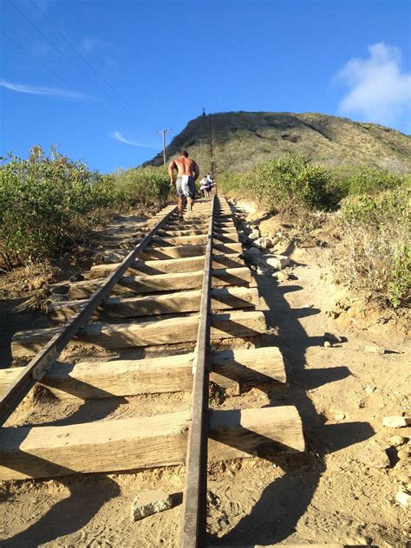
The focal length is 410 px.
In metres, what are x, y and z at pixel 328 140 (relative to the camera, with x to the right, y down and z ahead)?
(20.15, -21.86, 66.88)

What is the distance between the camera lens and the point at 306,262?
21.2 feet

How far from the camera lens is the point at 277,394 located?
113 inches

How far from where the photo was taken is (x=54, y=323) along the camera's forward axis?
411cm

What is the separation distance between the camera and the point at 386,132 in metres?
76.2

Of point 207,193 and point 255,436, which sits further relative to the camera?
point 207,193

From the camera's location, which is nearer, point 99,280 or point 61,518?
point 61,518

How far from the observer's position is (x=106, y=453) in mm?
2072

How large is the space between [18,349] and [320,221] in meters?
6.46

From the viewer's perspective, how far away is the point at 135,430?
2.12m

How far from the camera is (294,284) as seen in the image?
5465 mm

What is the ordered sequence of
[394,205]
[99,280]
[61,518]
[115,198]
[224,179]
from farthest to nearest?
[224,179] > [115,198] > [394,205] > [99,280] > [61,518]

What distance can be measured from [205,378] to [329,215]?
268 inches

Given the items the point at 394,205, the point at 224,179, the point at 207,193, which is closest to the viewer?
the point at 394,205

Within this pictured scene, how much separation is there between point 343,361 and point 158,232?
4.76 metres

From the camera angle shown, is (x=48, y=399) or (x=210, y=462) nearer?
(x=210, y=462)

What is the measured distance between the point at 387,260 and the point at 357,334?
92cm

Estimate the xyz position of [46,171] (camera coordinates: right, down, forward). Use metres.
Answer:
(-2.67, -1.72, 6.83)

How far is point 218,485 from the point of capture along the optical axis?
2.05m

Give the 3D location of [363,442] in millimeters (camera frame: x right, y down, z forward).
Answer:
(906, 966, 2332)

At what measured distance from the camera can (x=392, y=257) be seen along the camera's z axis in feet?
13.8

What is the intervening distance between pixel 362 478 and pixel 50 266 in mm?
4873

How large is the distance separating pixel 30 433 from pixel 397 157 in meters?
62.6
